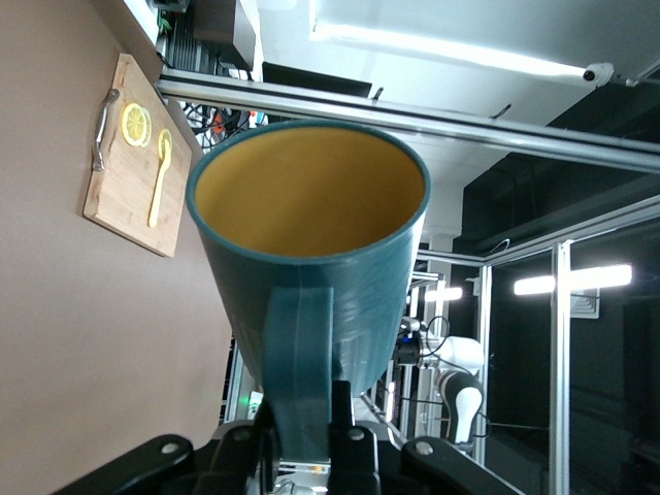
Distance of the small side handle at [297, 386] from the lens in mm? 96
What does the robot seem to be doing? Holding a mug by its handle
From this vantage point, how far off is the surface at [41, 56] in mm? 403
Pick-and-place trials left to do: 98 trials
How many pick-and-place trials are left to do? There are 98 trials left to do.
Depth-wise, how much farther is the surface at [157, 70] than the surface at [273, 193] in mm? 511
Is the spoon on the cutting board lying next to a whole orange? No, the spoon is lying by a yellow lemon slice, not a whole orange.
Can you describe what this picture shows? A black gripper holds a blue-green mug with a yellowish inside, near a wooden board with a lemon slice and a spoon, with a metal frame, bright lights and a white robot arm in the background.
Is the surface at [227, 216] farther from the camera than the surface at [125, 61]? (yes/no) No.
